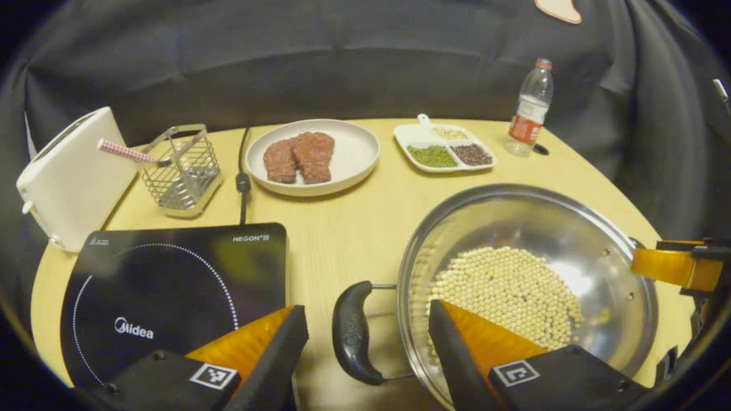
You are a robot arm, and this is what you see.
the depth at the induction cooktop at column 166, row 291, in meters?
The camera is 0.151 meters from the induction cooktop at column 166, row 291.
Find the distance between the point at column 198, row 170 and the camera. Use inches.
Around 12.1 inches.
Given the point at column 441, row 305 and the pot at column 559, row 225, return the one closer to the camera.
Looks like the point at column 441, row 305.
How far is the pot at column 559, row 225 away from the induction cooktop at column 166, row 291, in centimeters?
approx 37.3 centimeters
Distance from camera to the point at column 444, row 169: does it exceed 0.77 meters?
No
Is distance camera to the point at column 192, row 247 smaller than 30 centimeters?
Yes
